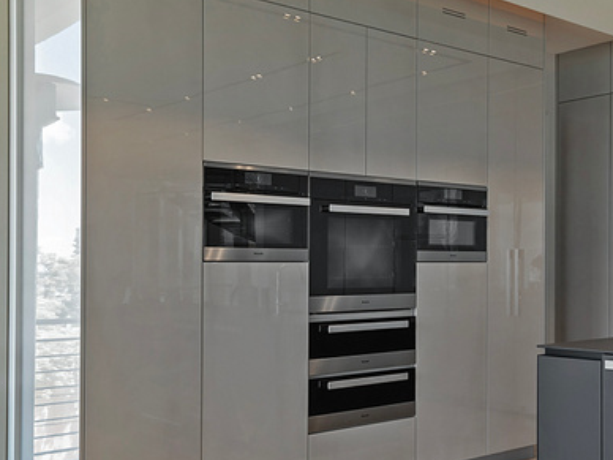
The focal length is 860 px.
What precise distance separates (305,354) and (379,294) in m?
0.59

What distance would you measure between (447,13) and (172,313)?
244cm

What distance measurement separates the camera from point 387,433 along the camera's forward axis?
456 centimetres

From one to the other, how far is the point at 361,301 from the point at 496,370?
1.20 meters

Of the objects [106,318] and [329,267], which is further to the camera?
[329,267]

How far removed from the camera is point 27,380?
3.85 m

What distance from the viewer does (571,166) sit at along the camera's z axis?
20.4ft

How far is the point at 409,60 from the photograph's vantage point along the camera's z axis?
472 centimetres

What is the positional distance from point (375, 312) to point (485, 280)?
2.99 ft

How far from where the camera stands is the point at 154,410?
12.0ft

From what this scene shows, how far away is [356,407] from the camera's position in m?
4.41

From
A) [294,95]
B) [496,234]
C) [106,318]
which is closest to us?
[106,318]

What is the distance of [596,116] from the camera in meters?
6.02

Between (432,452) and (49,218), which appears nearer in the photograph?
(49,218)

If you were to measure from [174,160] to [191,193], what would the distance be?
0.16 m

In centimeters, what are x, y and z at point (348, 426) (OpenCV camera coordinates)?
(22, 102, 438)

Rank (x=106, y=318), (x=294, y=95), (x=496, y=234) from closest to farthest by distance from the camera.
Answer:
(x=106, y=318) < (x=294, y=95) < (x=496, y=234)

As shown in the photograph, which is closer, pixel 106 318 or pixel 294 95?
pixel 106 318

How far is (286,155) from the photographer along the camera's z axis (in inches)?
163

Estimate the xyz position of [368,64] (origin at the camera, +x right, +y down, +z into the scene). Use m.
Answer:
(0.34, -0.87, 4.53)

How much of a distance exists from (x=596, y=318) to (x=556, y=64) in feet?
6.25

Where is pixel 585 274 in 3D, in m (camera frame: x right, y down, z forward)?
(2.02, 0.32, 6.06)

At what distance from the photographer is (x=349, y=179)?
441 centimetres
